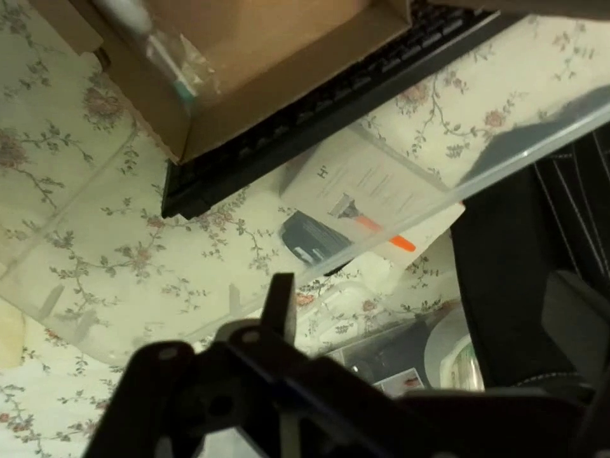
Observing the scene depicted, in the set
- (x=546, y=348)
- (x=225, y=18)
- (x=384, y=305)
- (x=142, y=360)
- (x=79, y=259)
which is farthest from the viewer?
(x=384, y=305)

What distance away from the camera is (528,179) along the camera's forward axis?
53.4cm

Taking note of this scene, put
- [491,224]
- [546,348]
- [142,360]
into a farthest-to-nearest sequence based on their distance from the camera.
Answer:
[491,224]
[546,348]
[142,360]

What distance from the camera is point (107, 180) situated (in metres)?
0.550

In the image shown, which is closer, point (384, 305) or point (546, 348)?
point (546, 348)

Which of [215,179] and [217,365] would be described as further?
[215,179]

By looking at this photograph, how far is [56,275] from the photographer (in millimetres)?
612

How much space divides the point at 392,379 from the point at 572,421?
577 mm

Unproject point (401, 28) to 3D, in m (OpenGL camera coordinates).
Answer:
(0.083, 0.172, -0.397)

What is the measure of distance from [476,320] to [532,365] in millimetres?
71

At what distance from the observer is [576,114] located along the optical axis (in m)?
0.553

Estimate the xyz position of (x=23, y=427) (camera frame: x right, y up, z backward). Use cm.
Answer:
(-44.2, -31.3, -76.5)

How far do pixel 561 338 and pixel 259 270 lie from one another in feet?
1.703

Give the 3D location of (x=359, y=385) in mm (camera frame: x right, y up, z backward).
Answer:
(11, -30, -89)

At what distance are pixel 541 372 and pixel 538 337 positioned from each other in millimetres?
37

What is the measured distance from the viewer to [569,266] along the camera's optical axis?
0.463 meters

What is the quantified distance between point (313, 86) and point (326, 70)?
21 millimetres

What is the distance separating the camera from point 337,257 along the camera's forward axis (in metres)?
0.629

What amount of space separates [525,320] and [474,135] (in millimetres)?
238

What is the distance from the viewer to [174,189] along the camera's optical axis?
1.515 feet

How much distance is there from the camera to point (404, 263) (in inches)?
24.43

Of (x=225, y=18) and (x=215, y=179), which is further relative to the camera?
(x=225, y=18)

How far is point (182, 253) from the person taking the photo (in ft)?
2.018
